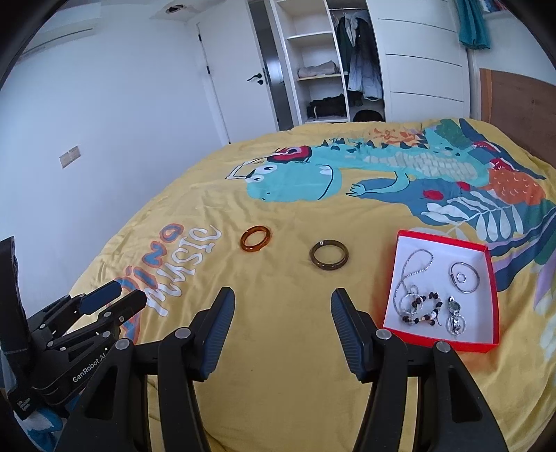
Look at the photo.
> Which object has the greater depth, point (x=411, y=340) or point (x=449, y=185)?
point (x=449, y=185)
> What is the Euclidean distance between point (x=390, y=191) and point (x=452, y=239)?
0.246m
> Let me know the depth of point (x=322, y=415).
0.199m
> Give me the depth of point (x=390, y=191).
0.520m
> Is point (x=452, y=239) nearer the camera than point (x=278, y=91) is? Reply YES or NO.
YES
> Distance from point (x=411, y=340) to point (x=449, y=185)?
0.496m
